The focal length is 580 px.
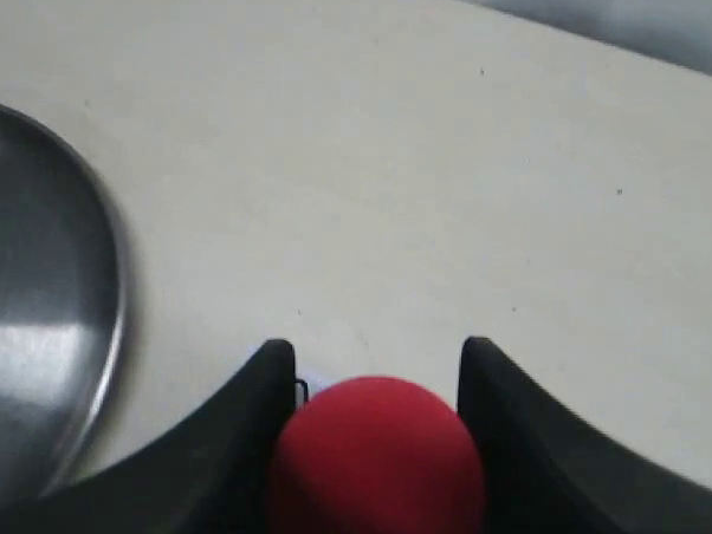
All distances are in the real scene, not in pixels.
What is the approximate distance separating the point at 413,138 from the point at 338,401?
0.765ft

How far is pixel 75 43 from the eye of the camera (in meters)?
0.33

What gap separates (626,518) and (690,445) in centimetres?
23.1

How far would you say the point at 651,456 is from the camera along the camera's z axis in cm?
25.0

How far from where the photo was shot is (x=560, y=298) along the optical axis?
0.903 ft

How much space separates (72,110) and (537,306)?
0.27m

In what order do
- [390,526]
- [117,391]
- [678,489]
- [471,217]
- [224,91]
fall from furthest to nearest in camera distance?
[224,91]
[471,217]
[117,391]
[390,526]
[678,489]

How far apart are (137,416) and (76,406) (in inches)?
0.99

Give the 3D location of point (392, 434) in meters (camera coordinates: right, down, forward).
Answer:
(0.006, 0.026, 0.093)

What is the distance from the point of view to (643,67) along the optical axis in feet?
1.05

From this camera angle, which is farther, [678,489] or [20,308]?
[20,308]

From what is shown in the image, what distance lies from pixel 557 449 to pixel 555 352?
0.20m

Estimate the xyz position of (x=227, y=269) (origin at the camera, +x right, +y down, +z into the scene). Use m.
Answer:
(-0.062, 0.001, 0.284)

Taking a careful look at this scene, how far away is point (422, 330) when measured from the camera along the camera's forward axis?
0.27 metres

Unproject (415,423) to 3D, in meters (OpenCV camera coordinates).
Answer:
(0.009, 0.025, 0.094)

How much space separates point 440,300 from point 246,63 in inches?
6.86

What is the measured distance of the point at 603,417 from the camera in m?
0.26

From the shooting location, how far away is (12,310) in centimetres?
27.3

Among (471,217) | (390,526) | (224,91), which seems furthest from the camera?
(224,91)

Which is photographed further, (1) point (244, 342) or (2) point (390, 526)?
(1) point (244, 342)

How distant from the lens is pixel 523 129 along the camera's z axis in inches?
12.14

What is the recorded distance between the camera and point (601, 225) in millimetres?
288

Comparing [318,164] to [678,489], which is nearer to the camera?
[678,489]
